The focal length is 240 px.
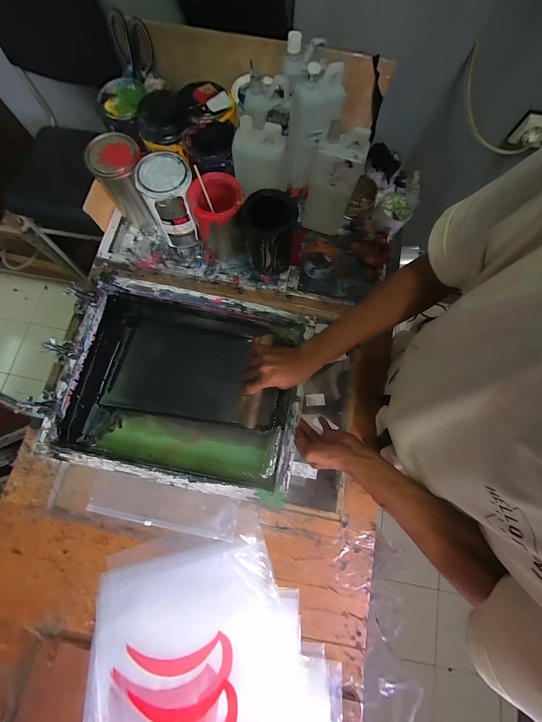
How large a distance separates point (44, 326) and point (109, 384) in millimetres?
1139

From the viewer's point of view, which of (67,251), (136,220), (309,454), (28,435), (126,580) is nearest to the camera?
(309,454)

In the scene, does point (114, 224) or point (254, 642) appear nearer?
point (254, 642)

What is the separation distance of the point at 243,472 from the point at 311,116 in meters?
0.741

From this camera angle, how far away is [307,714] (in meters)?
0.409

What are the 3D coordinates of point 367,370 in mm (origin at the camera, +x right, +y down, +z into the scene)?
(218, 22, 547)

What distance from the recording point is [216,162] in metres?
0.480

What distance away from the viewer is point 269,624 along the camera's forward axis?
1.433 ft

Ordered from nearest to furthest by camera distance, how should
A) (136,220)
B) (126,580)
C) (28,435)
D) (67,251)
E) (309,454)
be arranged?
(309,454) < (126,580) < (28,435) < (136,220) < (67,251)

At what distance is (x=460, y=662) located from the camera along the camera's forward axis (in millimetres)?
977

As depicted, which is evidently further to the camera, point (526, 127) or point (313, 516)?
point (526, 127)

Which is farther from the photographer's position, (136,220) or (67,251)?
(67,251)

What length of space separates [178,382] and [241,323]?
0.193 meters

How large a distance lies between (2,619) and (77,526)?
0.597 feet

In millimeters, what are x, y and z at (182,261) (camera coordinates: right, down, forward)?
(-215, -242, 588)

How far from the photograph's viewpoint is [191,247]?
0.594 meters

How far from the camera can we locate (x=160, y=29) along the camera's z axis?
47.7cm

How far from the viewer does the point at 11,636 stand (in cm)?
42.7

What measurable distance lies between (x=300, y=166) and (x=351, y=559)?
2.854 feet

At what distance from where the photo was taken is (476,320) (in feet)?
0.779

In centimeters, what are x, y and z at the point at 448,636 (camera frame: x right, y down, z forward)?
(73.8, 114.7, 100.9)

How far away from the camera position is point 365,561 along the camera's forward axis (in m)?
0.468

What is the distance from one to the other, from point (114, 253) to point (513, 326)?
72.7cm
